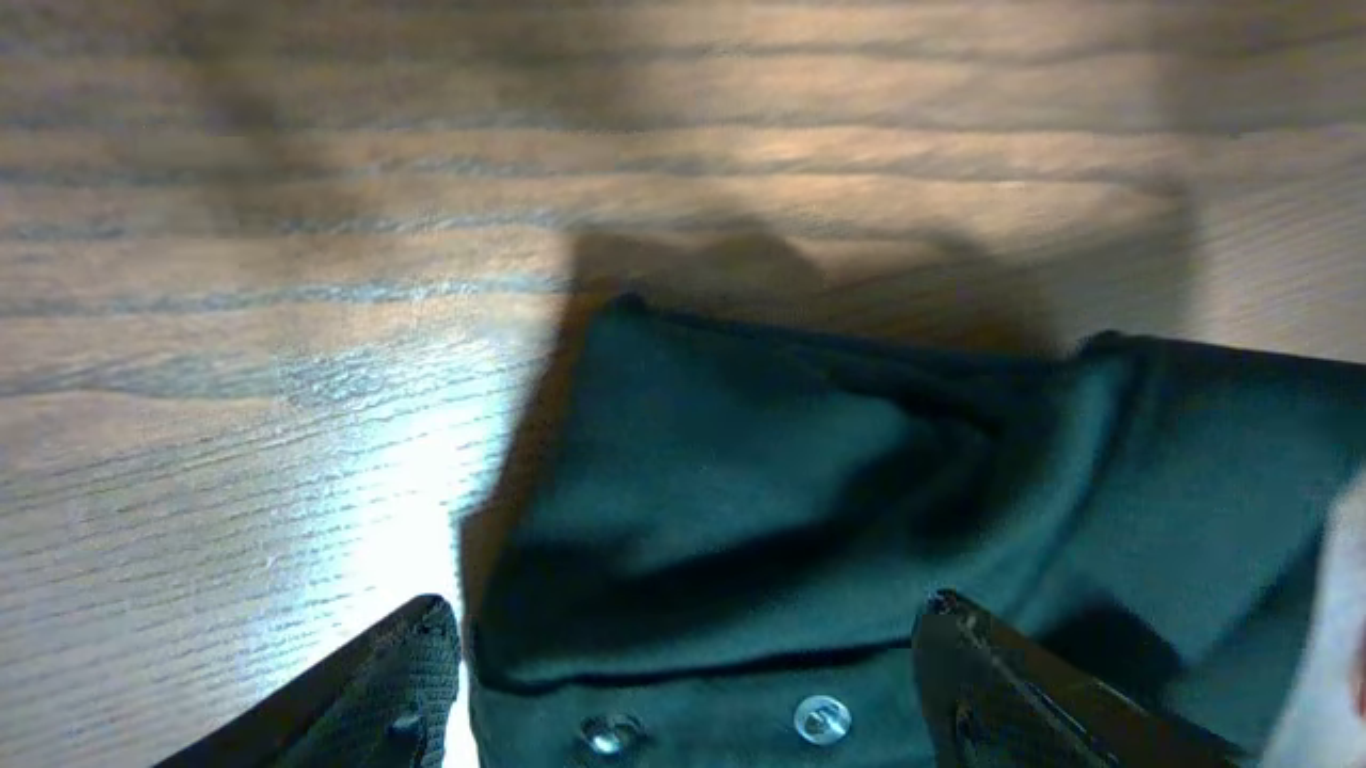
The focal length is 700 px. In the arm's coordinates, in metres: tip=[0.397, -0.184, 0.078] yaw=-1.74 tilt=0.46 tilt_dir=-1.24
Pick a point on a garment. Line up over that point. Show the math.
Garment: at (854, 510)
Where the gripper would land: (561, 462)
Error right in the picture ≈ 0.065 m
Error up in the picture ≈ -0.013 m
Picture right, in the arm's axes = (cos(yaw), sin(yaw)) = (cos(-1.74), sin(-1.74)) = (-0.168, -0.986)
Picture up, in the arm's axes = (-sin(yaw), cos(yaw)) = (0.986, -0.168)
Move = error right * picture right + error up * picture up = 0.065 * (-0.168, -0.986) + (-0.013) * (0.986, -0.168) = (-0.024, -0.062) m
Target = tip + move = (0.397, -0.184) + (-0.024, -0.062) = (0.373, -0.246) m
Distance to move = sqrt((-0.024)^2 + (-0.062)^2) = 0.066 m
Already lined up (within 0.02 m)? 0.066 >= 0.02, so no
